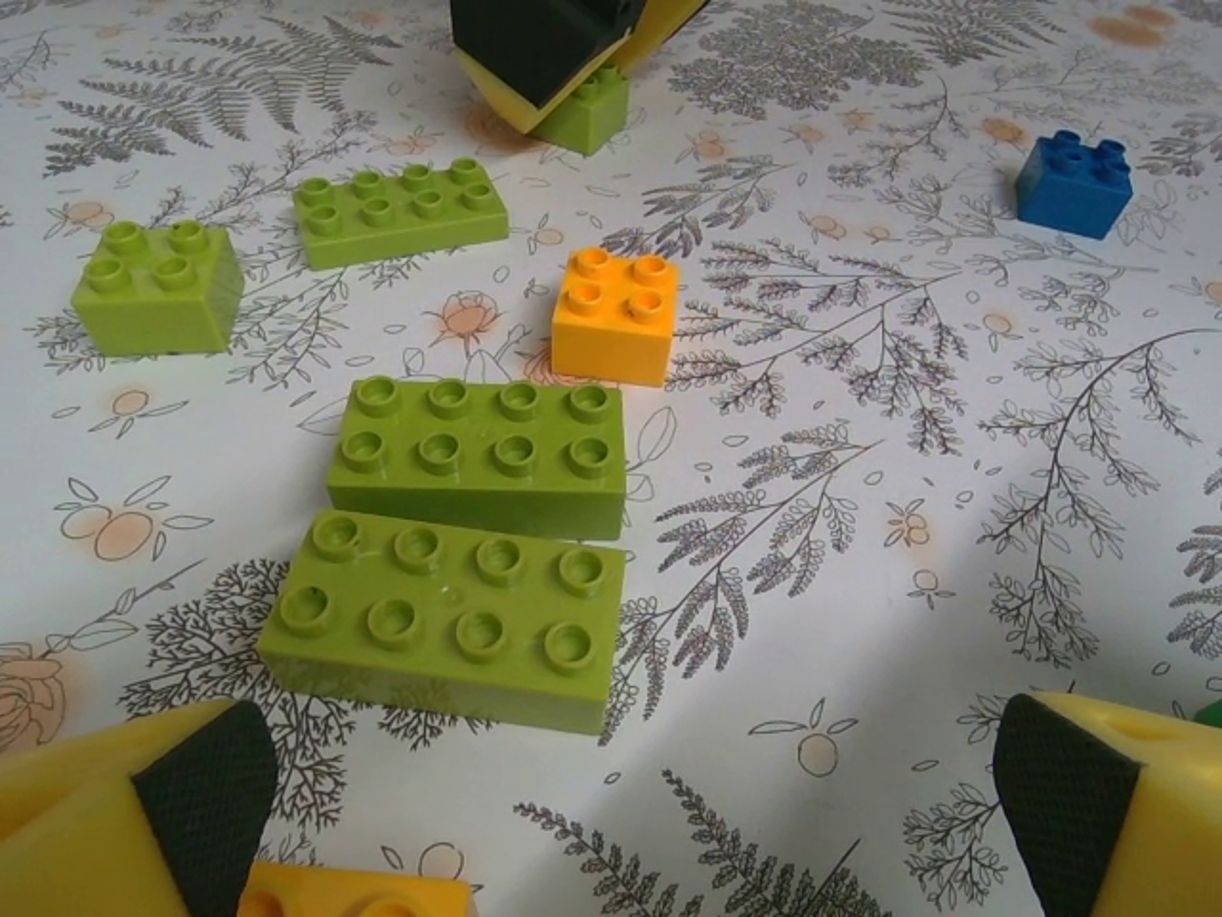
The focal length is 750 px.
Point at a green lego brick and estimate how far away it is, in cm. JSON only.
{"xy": [461, 621], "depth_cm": 13.4}
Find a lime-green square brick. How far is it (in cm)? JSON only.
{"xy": [592, 115], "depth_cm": 27.3}
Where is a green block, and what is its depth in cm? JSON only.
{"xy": [375, 218], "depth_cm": 22.6}
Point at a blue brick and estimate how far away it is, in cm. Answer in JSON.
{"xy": [1072, 190], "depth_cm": 26.6}
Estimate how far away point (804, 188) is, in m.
0.282
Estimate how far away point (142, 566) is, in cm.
16.0
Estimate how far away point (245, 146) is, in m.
0.271
